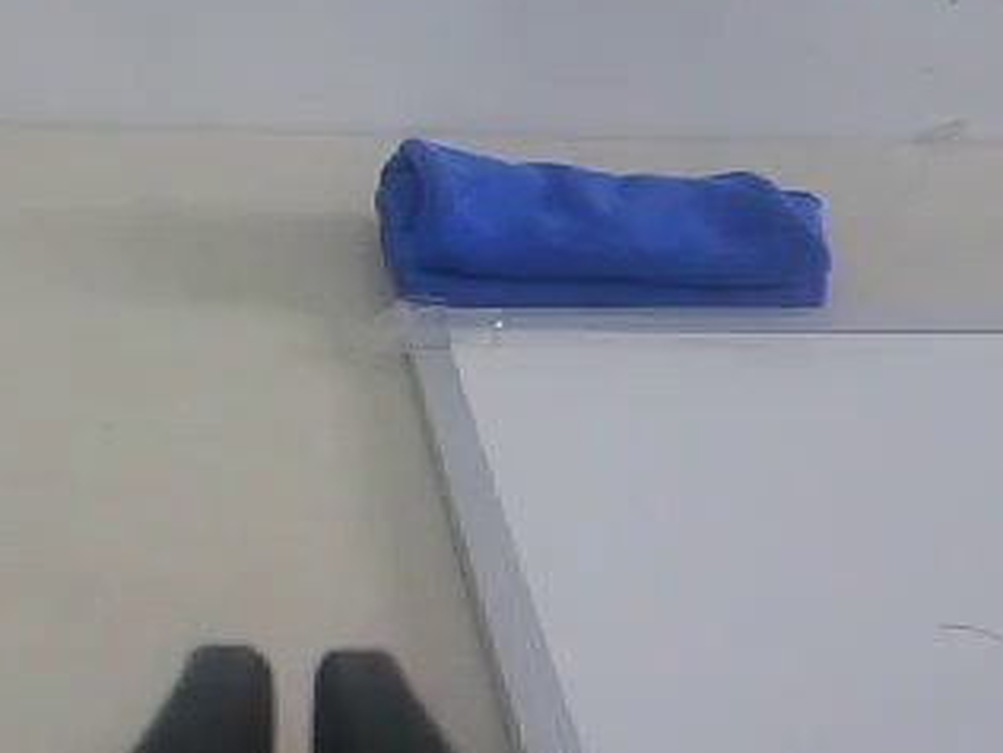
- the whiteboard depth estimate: 42.6 cm.
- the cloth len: 16.3 cm.
